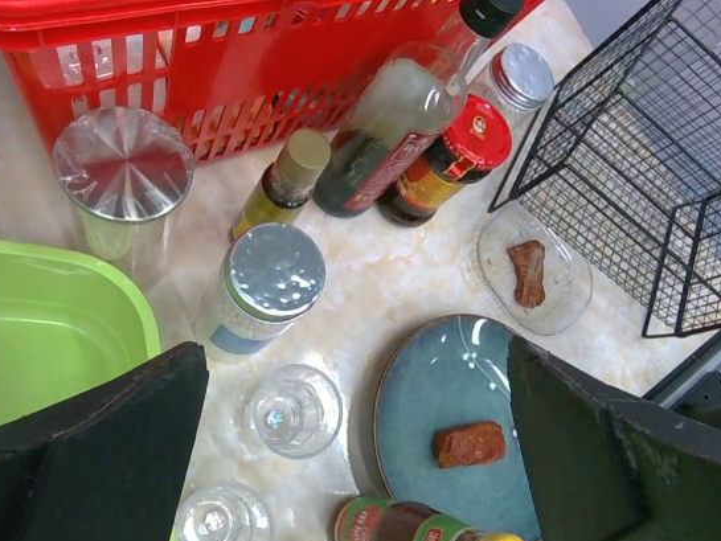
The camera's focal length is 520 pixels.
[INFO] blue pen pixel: Not in this picture
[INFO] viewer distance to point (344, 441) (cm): 42.7
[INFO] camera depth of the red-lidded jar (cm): 40.9
